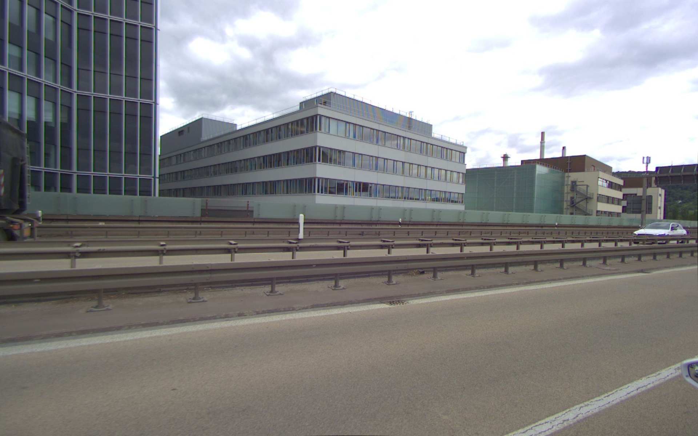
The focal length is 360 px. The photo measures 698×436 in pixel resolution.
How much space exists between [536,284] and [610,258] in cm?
703

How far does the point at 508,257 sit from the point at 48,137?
13.4 metres

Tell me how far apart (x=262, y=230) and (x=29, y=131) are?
1284 cm

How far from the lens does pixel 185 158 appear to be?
75438 millimetres

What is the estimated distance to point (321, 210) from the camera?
2411cm

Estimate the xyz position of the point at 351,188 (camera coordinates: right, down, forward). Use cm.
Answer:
(-5, -418, 4791)

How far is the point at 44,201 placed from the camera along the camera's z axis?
10518 millimetres

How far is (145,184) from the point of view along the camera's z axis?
1661 inches

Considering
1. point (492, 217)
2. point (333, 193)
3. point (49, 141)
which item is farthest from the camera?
point (333, 193)

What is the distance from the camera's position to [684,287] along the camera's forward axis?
8.45 metres

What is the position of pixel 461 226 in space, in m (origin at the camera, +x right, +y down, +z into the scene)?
(8.92, 0.48, 29.19)

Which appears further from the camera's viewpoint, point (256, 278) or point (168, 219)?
point (168, 219)

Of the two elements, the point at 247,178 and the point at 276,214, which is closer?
the point at 276,214

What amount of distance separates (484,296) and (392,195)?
46.9 meters

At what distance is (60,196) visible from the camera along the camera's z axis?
11.0m

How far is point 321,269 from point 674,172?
196 feet

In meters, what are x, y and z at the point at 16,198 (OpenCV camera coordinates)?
(-9.56, -0.60, 10.21)

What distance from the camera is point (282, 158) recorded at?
48.7 metres

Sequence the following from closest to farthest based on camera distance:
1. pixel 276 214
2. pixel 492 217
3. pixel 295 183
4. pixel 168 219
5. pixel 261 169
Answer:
pixel 168 219, pixel 276 214, pixel 492 217, pixel 295 183, pixel 261 169

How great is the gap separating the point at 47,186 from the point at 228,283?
7.67 metres

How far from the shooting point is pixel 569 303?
263 inches

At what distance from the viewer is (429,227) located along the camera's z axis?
27.4m
